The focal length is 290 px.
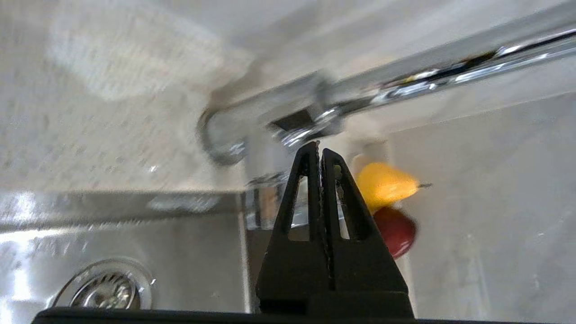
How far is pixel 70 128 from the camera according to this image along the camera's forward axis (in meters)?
0.18

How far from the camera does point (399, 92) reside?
19.4cm

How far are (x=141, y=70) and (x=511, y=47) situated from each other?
0.799 feet

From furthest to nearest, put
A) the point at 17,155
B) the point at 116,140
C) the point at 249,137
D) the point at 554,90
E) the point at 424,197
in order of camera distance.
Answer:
the point at 424,197 → the point at 554,90 → the point at 249,137 → the point at 116,140 → the point at 17,155

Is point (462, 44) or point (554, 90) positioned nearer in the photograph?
point (462, 44)

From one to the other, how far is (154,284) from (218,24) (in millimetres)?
378

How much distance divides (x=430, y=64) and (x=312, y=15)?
0.314 ft

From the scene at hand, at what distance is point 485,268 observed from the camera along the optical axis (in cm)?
46.8

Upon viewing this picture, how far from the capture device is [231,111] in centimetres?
25.6

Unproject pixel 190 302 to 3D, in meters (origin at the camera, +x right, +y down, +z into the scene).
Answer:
(-0.160, 0.220, 0.469)

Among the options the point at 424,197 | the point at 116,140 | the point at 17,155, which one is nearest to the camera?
the point at 17,155

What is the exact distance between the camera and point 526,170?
0.45 m

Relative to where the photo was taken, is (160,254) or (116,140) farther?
(160,254)

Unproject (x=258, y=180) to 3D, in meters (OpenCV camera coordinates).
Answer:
(-0.025, 0.012, 0.237)

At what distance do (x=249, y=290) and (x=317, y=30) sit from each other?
0.48 m

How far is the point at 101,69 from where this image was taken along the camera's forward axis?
19.9 centimetres

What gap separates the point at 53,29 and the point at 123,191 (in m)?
0.11

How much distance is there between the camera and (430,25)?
0.811ft

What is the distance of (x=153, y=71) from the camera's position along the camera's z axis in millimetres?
229

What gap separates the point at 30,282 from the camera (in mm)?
315

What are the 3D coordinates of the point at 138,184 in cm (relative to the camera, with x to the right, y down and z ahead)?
(-10.8, 1.3, 20.7)

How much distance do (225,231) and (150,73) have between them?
38.0 centimetres
